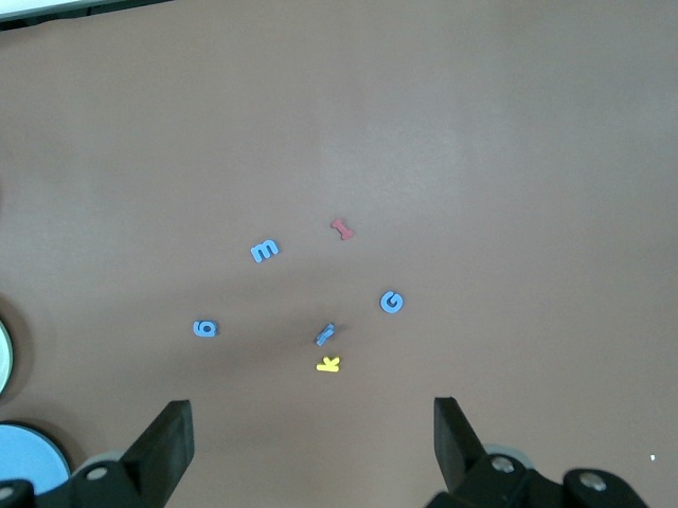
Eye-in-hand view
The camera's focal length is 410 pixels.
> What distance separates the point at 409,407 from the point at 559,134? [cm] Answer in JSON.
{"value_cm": 46.4}
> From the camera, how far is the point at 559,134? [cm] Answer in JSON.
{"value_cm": 58.7}
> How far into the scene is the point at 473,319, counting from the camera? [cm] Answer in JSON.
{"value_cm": 61.9}
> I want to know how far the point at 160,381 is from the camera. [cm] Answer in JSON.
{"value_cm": 63.1}
